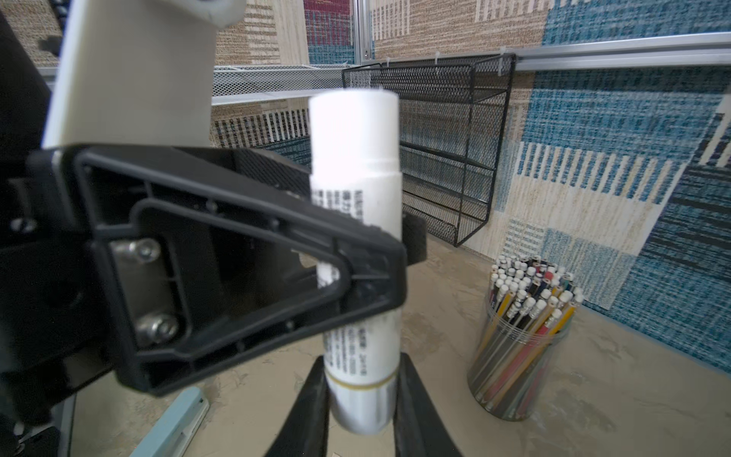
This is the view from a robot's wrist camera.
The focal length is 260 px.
measured depth of the spot at (x=199, y=420) (centimetres): 33.5
z offset the spot at (x=229, y=81) from the spot at (x=76, y=296) (centimetres): 43.4
depth to the spot at (x=561, y=213) (centimetres): 48.2
estimated depth of the spot at (x=632, y=47) (centimetres): 32.0
3D dist the spot at (x=632, y=47) to the spot at (x=229, y=81) (centimetres): 62.3
